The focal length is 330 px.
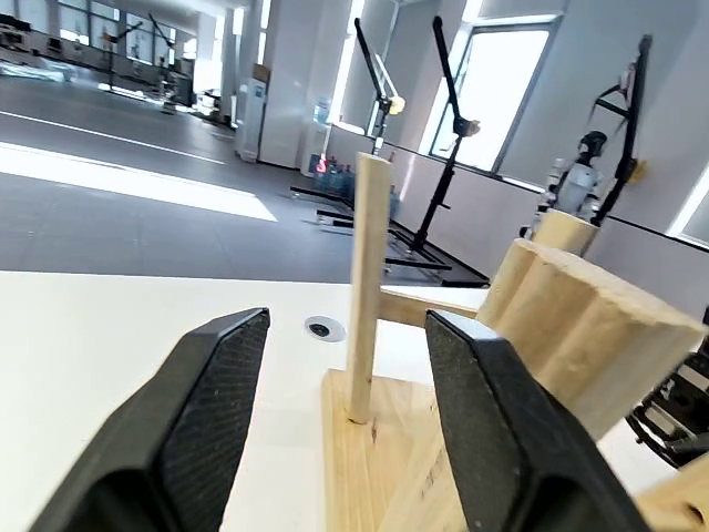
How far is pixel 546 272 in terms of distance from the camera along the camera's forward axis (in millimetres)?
95

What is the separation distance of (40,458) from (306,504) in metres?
0.185

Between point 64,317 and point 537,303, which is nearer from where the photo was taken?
point 537,303

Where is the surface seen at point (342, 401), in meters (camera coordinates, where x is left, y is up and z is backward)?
(0.011, -0.109, -0.329)

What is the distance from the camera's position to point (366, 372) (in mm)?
281

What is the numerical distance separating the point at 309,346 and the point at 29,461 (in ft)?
0.854

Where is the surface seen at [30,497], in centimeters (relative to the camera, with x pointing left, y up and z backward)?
(20.2, -12.9, -20.4)

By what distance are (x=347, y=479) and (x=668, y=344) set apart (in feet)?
0.764

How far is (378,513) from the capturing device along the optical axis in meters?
0.238

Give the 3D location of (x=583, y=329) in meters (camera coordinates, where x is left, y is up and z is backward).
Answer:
(-0.058, -0.010, -0.086)

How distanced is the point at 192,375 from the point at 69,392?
11.82 inches

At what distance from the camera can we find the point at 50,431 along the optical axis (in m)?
0.243

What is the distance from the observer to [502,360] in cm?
6.7

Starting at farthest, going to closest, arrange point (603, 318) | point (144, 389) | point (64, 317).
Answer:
point (64, 317)
point (603, 318)
point (144, 389)

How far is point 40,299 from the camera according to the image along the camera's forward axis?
1.167 feet

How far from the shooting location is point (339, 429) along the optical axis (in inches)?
11.66

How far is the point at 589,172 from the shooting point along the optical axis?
188.2 cm

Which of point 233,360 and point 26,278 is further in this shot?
point 26,278

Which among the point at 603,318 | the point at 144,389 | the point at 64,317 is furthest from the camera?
the point at 64,317

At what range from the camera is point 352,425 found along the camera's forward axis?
0.303 meters

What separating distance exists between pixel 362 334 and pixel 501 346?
19.3 centimetres

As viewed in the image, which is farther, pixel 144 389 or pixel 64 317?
pixel 64 317

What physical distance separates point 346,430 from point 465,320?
24.1 cm
